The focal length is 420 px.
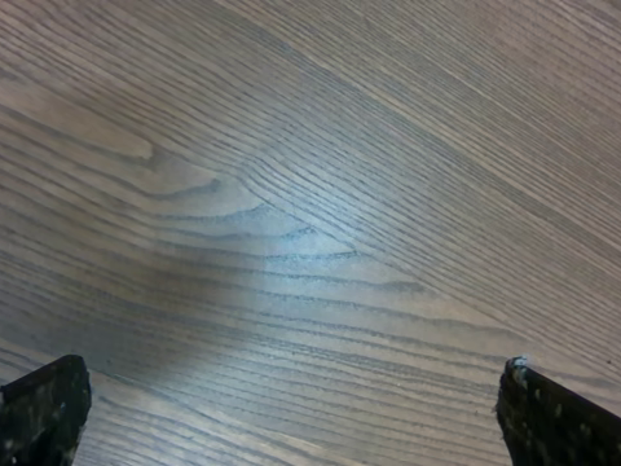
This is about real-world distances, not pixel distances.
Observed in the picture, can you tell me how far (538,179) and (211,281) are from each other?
0.777 feet

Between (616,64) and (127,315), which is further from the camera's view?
(616,64)

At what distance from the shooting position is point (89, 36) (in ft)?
0.71

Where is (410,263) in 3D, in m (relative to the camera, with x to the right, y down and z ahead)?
(0.064, 0.020, 0.273)

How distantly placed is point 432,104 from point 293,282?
0.482 feet

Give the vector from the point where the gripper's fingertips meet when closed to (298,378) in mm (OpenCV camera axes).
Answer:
(-4, 54, 158)

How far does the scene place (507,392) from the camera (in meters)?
0.09

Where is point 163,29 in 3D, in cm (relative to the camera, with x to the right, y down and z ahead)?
(-8.0, -11.1, 22.6)

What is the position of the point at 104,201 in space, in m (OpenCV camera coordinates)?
(-0.110, -0.017, 0.220)

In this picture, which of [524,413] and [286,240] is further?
[286,240]

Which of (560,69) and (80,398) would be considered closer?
(80,398)

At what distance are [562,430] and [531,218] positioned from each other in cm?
25.5

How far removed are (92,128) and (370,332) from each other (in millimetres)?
199

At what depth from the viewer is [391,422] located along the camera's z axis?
27.2 cm

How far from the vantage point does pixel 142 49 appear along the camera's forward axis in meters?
0.22

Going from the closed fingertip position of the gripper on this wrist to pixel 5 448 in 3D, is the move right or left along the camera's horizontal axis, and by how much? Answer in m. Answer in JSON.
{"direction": "left", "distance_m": 0.048}

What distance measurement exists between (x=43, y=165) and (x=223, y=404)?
162mm

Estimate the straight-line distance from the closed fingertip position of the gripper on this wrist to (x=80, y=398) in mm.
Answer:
48

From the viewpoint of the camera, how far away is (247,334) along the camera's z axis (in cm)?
24.4

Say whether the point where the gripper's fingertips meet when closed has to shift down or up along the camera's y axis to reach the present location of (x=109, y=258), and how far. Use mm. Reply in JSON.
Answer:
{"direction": "up", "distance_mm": 21}

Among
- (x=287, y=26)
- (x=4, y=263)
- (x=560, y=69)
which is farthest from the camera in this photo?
(x=560, y=69)

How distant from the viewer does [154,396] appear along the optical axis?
230 millimetres

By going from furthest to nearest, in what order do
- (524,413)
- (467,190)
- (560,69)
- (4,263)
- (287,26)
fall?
(560,69) → (467,190) → (287,26) → (4,263) → (524,413)

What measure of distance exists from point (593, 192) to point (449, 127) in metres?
0.13

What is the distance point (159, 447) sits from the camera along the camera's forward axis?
9.09 inches

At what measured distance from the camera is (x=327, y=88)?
0.834 ft

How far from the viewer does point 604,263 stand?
32.1 centimetres
